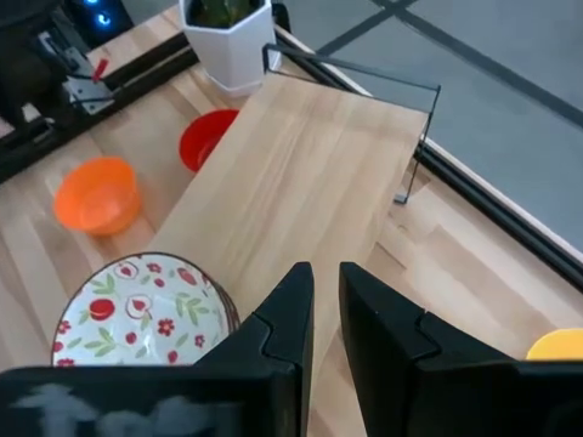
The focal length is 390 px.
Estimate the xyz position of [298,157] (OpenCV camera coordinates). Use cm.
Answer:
(0.7, -6.3, 40.9)

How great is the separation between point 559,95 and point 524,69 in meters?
0.193

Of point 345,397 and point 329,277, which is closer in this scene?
point 329,277

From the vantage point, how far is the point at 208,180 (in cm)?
41.0

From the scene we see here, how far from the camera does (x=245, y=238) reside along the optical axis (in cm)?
37.3

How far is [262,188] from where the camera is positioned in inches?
15.61

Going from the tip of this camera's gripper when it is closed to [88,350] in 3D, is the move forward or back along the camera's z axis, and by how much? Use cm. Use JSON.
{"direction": "forward", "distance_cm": 16.4}

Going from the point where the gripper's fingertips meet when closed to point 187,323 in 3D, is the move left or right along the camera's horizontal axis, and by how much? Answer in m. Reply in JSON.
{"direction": "left", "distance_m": 0.079}

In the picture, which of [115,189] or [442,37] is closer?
[115,189]

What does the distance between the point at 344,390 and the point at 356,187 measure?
226 millimetres

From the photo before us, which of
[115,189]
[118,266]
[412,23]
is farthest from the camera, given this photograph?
[412,23]

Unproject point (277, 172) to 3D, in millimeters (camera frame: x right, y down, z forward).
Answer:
(-14, -46, 403)

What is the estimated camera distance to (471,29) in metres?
1.883

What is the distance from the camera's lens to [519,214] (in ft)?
1.594

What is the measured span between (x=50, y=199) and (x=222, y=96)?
0.317 meters

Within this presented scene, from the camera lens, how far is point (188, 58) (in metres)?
0.712

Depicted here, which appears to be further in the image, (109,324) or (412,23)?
(412,23)

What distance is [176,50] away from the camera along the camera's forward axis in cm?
72.7

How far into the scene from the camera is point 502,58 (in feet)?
5.794

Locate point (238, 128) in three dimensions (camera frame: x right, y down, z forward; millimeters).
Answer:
(-58, -100, 438)

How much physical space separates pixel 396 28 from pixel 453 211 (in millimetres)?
1746

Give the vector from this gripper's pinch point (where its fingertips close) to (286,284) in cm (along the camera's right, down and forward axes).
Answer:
(-1.3, -0.3, -1.8)

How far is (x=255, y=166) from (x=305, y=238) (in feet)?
0.325

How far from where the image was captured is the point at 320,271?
0.348 meters

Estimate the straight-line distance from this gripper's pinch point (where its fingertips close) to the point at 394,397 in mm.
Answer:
41

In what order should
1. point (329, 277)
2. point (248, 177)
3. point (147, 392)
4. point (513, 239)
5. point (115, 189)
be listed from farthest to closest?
point (115, 189)
point (513, 239)
point (248, 177)
point (329, 277)
point (147, 392)

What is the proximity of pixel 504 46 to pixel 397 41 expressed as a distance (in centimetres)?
48.6
